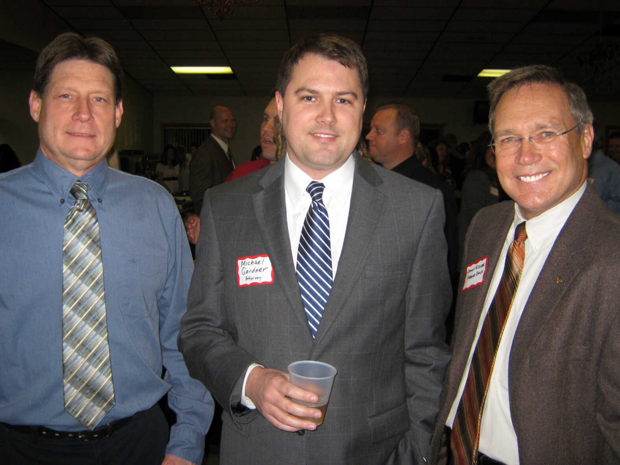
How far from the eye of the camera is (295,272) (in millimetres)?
1291

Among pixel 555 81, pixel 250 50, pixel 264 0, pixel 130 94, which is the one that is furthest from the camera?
pixel 130 94

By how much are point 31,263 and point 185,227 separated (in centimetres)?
124

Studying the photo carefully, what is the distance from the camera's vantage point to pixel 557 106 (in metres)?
1.33

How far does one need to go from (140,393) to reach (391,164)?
2652 millimetres

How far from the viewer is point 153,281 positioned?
143 cm

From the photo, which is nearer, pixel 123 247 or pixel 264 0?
pixel 123 247

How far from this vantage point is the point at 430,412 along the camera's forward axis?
1.30m

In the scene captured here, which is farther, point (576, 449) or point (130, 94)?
point (130, 94)

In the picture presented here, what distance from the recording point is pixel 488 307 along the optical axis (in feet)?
4.71

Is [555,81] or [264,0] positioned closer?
[555,81]

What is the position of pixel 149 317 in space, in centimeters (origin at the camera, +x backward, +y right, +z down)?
(-142, -52, 27)

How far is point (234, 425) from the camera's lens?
1.30 meters

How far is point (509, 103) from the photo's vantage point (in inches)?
55.4

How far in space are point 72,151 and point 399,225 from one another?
3.32ft

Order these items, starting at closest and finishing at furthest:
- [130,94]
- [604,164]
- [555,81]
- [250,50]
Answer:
[555,81] < [604,164] < [250,50] < [130,94]

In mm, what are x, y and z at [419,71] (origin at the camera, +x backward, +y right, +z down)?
(-9194, 2300, -3367)

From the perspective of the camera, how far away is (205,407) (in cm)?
149

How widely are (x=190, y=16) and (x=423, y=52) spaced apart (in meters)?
4.08

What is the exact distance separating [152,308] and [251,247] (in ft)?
1.32

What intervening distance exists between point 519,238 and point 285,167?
2.62 ft

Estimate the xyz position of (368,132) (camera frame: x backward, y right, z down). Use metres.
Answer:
(-4.30, 0.57, -0.98)

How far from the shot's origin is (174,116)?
12.2 meters
